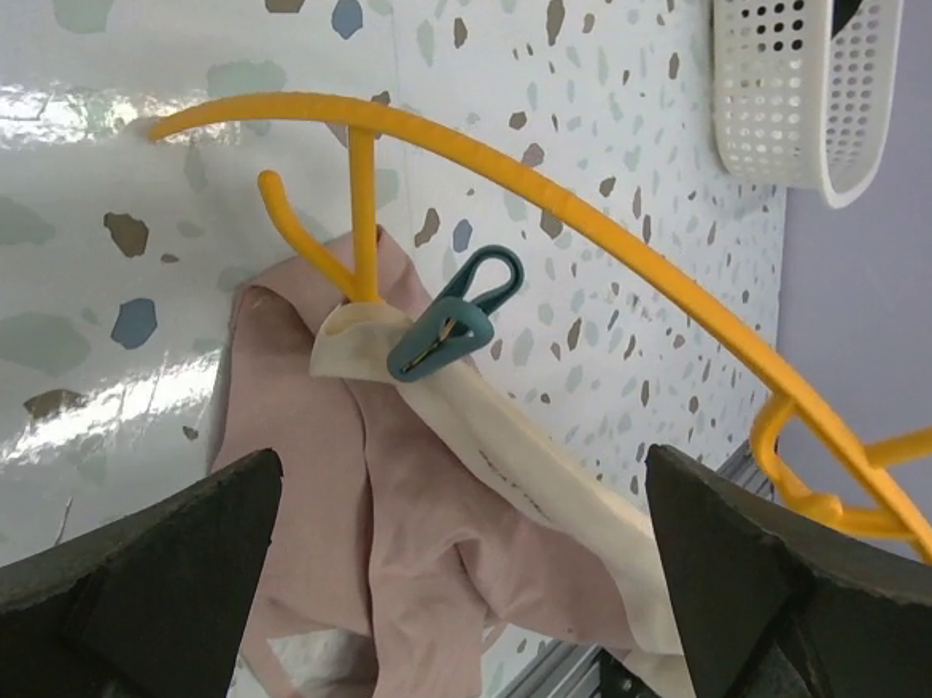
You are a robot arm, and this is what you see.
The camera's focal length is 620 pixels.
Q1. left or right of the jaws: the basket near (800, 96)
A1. Easy: right.

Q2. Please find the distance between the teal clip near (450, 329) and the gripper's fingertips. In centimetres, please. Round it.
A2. I estimate 4 centimetres.

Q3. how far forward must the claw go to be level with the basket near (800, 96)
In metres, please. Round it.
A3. Looks like 0.32 metres.

